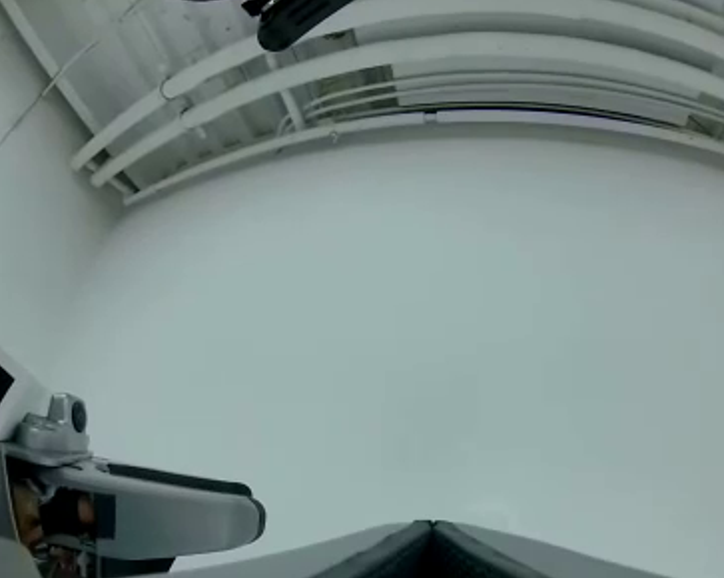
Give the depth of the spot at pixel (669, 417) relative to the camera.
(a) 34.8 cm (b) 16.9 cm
(a) 34.8 cm
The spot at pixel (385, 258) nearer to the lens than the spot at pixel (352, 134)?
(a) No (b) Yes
(b) Yes
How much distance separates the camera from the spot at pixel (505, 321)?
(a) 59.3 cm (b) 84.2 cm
(a) 59.3 cm
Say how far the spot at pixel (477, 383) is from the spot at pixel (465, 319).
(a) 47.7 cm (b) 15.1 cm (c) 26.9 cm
(b) 15.1 cm
